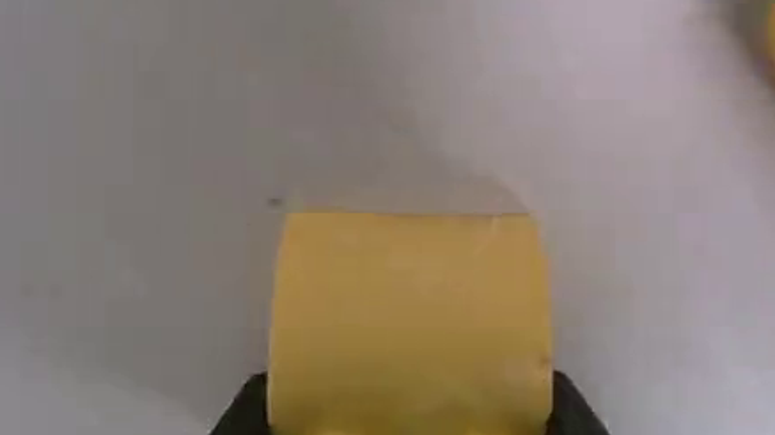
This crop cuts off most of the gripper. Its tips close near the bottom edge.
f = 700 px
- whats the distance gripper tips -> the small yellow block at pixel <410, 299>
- 0.027 m
